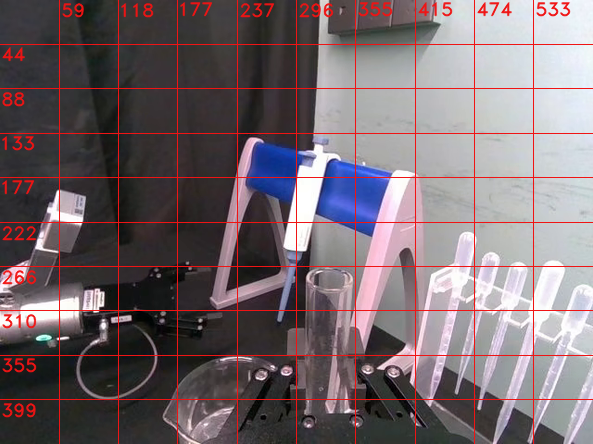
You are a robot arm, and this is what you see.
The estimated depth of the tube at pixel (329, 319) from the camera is 13.6 cm.
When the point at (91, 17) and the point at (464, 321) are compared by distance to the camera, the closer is the point at (91, 17).
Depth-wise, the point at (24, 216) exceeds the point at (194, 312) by 9.7 cm.
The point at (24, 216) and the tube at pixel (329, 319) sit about 78.2 cm from each other.
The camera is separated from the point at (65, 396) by 43.0 cm.
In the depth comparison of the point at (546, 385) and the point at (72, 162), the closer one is the point at (546, 385).
